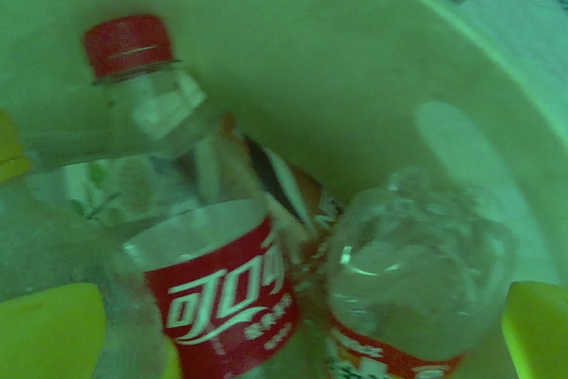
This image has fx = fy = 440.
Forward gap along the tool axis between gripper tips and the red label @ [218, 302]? 4.0 cm
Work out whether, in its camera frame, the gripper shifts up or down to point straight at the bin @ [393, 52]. up
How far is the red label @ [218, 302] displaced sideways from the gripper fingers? 2.8 cm left
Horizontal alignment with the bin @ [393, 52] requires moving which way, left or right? right
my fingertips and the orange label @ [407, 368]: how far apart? 7.9 cm
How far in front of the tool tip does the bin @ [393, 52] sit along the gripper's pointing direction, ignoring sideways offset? 8.8 cm
